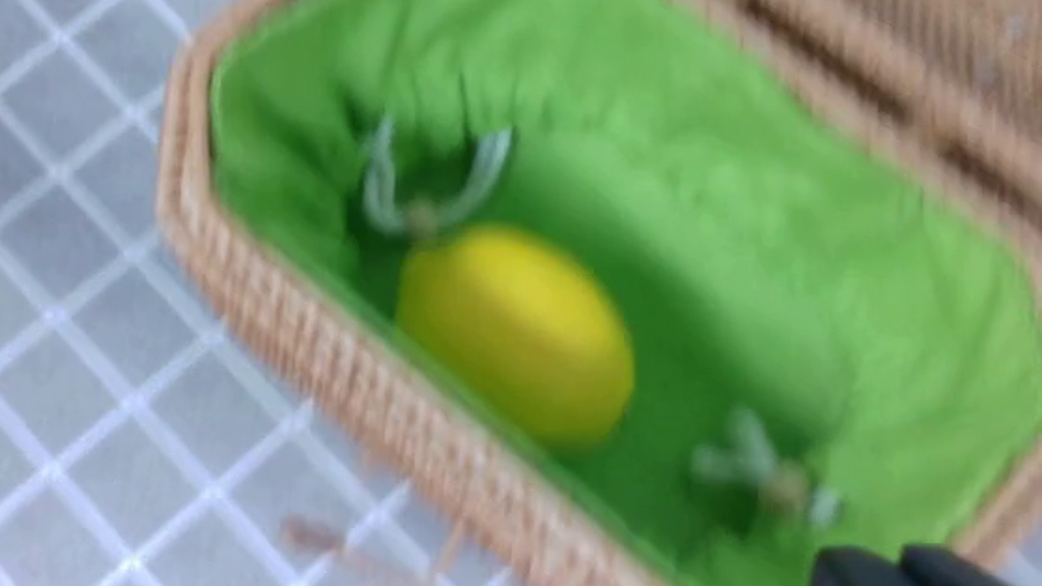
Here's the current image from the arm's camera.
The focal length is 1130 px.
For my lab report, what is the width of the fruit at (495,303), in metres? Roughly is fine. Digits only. 0.06
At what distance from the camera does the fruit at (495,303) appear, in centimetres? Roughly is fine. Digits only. 41
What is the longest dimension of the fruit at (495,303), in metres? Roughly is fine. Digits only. 0.09
